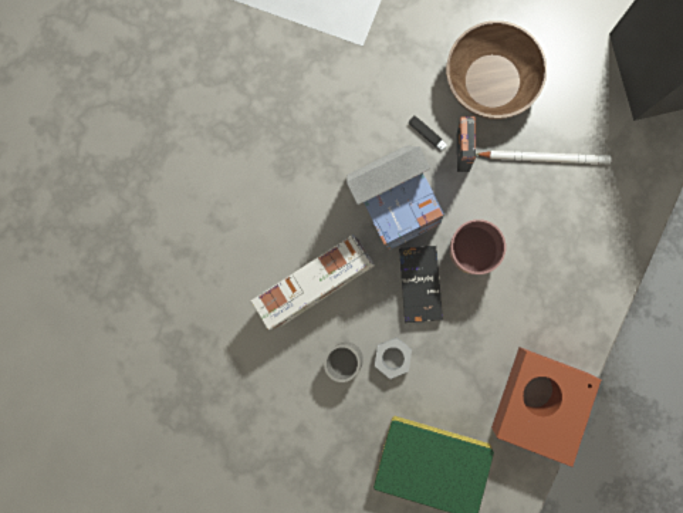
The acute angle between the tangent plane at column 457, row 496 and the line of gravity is 90°.
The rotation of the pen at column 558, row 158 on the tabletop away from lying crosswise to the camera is 4°.
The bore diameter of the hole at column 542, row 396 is 34 millimetres.
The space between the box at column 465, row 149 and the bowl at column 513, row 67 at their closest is 12 millimetres.
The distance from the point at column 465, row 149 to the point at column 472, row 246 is 104 millimetres.
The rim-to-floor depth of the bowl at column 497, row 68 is 38 millimetres.
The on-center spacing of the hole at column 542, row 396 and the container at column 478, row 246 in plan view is 141 millimetres.
